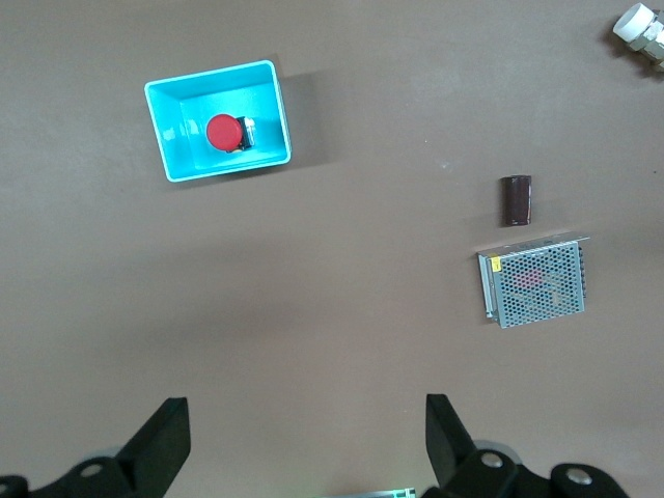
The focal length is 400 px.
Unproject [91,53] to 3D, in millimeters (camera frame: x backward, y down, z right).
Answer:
(-487, -244, -297)

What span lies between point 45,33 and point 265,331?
0.46m

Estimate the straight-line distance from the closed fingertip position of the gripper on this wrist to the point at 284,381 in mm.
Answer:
449

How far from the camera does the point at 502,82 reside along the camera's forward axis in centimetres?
48.5

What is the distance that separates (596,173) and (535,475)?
516mm

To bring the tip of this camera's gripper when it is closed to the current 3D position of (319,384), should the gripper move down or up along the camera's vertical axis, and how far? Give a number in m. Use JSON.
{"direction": "down", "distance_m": 0.130}

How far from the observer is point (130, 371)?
1.942ft

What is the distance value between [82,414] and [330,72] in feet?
2.02

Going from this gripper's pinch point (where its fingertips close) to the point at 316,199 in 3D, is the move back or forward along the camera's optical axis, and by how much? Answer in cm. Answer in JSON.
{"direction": "forward", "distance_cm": 36.0}

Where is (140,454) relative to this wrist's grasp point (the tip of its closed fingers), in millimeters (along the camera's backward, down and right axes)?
(50, -4, -46)

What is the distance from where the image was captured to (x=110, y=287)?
56.0 cm

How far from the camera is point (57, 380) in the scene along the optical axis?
598mm

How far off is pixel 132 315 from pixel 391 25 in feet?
1.69

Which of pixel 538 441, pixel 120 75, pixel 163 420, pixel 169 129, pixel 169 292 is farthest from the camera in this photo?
pixel 538 441

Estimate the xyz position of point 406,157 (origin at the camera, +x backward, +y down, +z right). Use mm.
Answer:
(-509, -122, 90)

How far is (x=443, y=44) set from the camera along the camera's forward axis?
47.6 cm

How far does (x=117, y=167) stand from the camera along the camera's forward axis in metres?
0.52

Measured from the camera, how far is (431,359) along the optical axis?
578 millimetres

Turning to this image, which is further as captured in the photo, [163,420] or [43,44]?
[43,44]

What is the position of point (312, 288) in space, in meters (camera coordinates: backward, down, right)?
(-0.554, 0.049, -0.031)

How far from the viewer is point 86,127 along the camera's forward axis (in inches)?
19.99

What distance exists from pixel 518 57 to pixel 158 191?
48.0 centimetres

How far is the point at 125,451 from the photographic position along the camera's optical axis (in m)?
0.12

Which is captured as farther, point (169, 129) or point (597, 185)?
point (597, 185)

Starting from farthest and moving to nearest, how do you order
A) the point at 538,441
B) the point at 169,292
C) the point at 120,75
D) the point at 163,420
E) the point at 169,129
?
the point at 538,441 → the point at 169,292 → the point at 120,75 → the point at 169,129 → the point at 163,420

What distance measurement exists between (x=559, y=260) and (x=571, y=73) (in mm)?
228
